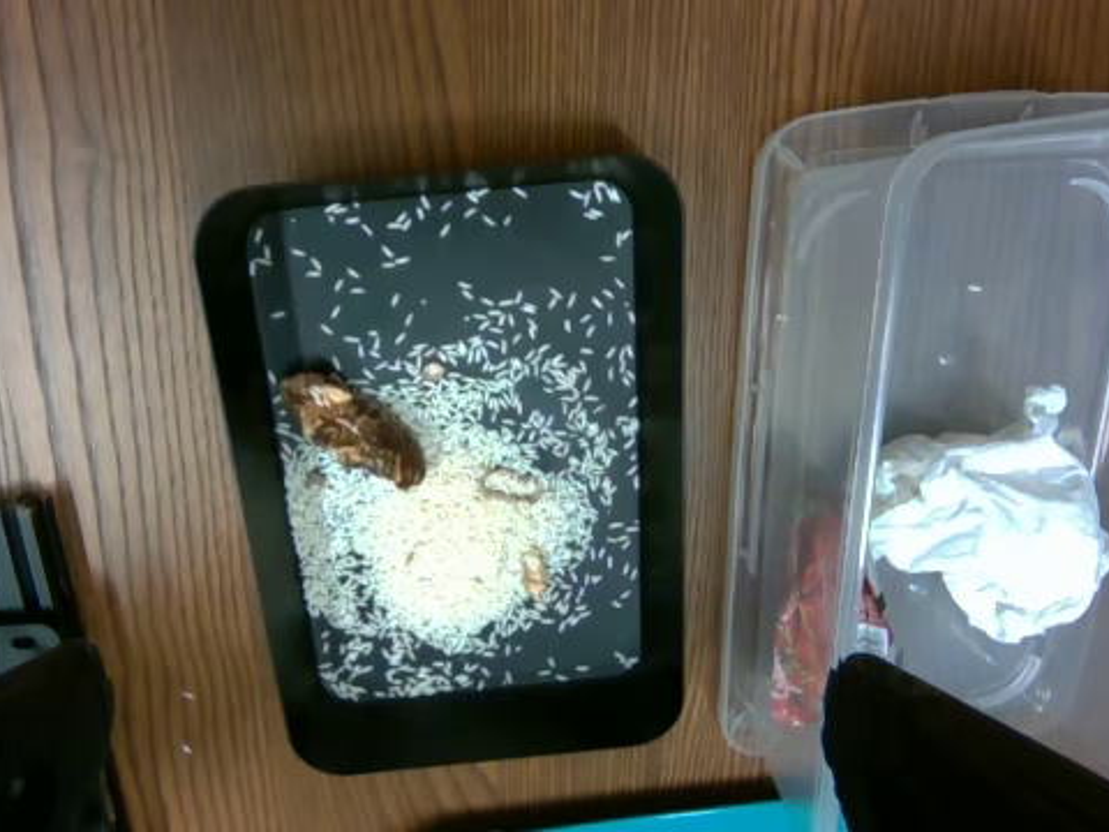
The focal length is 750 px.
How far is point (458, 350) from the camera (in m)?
0.333
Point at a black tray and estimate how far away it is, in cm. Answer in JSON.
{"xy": [604, 708], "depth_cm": 39.4}
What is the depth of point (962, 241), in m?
0.328
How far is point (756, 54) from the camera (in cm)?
30.6
